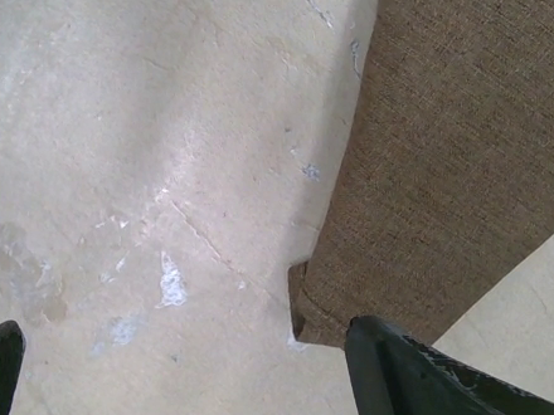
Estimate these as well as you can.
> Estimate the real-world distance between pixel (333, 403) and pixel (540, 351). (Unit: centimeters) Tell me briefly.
Roughly 10.7 centimeters in a straight line.
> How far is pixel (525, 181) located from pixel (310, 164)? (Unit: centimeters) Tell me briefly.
My estimate is 8.6 centimeters.
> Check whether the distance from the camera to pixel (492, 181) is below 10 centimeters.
Nope.
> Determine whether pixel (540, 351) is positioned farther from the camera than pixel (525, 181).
Yep.
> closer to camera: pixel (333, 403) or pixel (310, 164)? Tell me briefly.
Pixel (310, 164) is nearer.
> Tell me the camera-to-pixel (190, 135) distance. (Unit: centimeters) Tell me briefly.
Roughly 23.9 centimeters from the viewpoint.
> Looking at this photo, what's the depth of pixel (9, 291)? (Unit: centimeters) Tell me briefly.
Around 25.8 centimeters.
